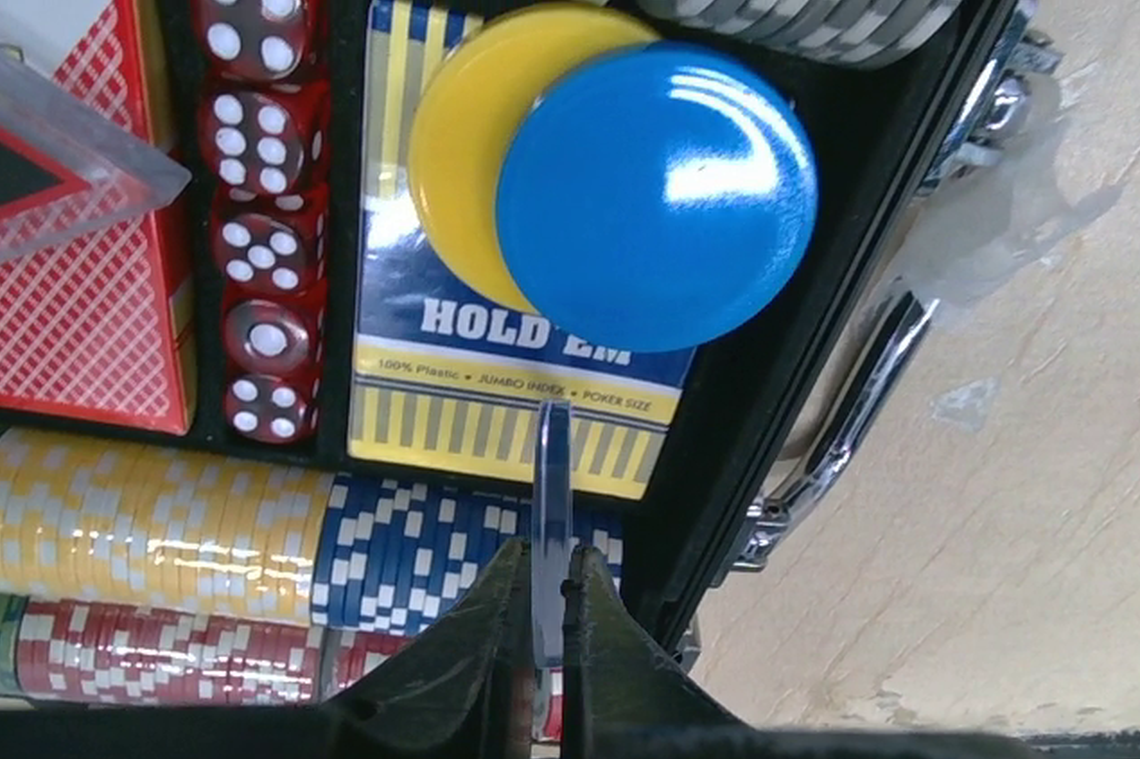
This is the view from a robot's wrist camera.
How wide should I open the fingers to get around the blue disc @ <656, 198>? Answer: I'd say 4.8 centimetres.
Now find how far the blue disc @ <656, 198> is from the red box @ <54, 334>. Answer: They're about 11.4 centimetres apart.
